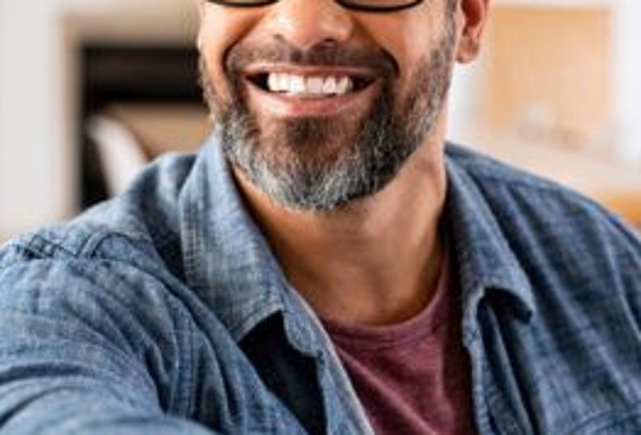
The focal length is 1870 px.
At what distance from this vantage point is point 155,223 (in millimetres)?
1436

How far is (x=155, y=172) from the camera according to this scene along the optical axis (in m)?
1.53

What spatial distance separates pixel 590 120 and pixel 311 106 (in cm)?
818

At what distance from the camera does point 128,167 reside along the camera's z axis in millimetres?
5123

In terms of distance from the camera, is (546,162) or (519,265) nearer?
(519,265)

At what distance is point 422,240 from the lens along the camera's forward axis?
1546 millimetres

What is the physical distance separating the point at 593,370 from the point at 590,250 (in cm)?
12

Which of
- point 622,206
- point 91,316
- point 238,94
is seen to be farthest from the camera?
point 622,206

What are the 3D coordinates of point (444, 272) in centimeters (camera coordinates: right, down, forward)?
(10, 5, 156)

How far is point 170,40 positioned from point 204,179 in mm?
7943

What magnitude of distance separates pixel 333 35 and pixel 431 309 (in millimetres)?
266

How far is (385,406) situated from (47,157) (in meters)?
7.61

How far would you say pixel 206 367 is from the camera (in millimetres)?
1286

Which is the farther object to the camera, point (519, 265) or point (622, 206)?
point (622, 206)

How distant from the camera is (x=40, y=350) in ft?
3.61

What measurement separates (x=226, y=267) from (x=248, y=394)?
0.39 ft

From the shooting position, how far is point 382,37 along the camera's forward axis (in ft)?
4.56

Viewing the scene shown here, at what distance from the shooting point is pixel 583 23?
9371 mm

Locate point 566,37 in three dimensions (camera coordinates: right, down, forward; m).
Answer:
(1.24, -0.91, 9.36)

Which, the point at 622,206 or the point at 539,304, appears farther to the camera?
the point at 622,206

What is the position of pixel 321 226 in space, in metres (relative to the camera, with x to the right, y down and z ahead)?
(0.00, 0.01, 1.48)

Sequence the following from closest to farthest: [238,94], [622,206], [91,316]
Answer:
[91,316], [238,94], [622,206]

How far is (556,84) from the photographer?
9.36 meters
